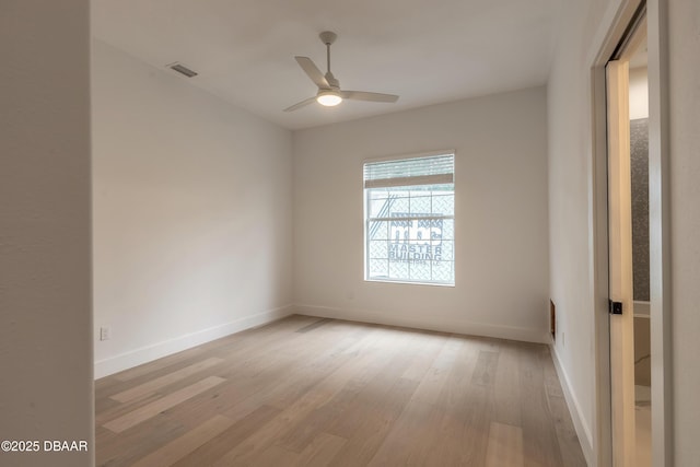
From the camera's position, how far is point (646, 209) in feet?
8.34

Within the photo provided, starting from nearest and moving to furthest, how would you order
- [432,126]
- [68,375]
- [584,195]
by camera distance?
[68,375] < [584,195] < [432,126]

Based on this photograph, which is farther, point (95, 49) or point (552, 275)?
point (552, 275)

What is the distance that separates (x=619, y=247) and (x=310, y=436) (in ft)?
6.39

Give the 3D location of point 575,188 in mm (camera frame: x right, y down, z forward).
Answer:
(1391, -276, 2041)

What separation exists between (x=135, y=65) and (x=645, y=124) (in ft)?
14.6

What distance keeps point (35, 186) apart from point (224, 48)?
3.02 meters

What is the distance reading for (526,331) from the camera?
3.74 metres

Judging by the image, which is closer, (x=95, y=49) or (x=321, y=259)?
(x=95, y=49)

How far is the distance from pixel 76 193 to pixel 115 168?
2.99 meters

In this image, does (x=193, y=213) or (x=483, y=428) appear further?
(x=193, y=213)

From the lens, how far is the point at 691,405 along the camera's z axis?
2.43ft

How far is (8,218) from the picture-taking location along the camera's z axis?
0.42 meters

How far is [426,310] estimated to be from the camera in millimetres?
4254

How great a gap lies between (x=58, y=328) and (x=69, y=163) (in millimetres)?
242

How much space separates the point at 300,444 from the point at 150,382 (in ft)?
5.19

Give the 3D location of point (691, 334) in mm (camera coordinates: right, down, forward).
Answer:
(767, 226, 744)

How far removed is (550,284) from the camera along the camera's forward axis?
3564 millimetres

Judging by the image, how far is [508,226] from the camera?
386cm

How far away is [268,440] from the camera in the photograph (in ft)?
6.46

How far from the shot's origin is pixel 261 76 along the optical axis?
3451mm

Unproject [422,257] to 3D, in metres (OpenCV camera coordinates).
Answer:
(0.97, 0.32, 4.41)

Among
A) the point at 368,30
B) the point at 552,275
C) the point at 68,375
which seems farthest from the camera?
the point at 552,275
